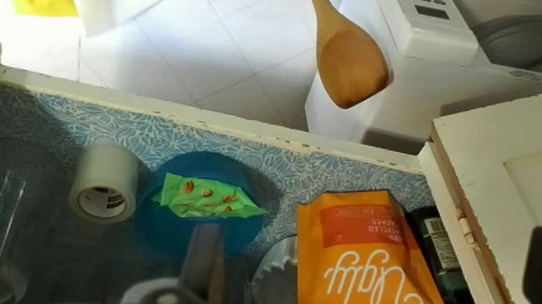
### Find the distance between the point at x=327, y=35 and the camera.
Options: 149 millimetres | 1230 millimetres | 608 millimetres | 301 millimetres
608 millimetres

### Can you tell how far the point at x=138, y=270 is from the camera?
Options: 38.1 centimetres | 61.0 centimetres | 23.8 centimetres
61.0 centimetres

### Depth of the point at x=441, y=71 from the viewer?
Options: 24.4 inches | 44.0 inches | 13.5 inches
24.4 inches

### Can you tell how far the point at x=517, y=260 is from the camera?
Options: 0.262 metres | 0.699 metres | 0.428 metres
0.428 metres

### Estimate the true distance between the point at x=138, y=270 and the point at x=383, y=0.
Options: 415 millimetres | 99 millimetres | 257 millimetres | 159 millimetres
415 millimetres

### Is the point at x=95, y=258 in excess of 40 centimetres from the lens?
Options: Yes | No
Yes

